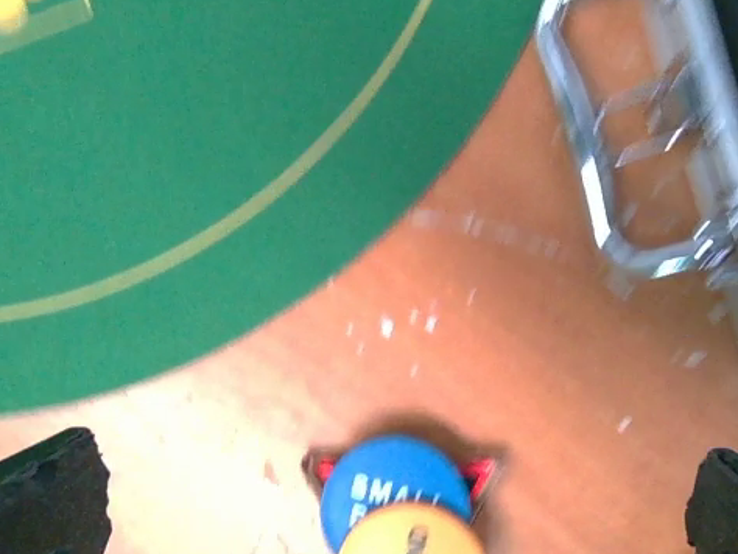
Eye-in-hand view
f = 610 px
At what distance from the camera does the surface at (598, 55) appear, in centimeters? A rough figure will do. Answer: Roughly 20cm.
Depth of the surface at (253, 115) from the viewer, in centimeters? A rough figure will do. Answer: About 22cm.
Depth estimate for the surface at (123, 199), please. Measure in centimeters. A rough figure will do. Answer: Somewhere near 22cm.
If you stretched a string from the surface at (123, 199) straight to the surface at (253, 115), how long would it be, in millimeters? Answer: 55mm or so.
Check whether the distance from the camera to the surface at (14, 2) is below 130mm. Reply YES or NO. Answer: NO
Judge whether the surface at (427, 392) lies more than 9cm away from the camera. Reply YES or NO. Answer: YES
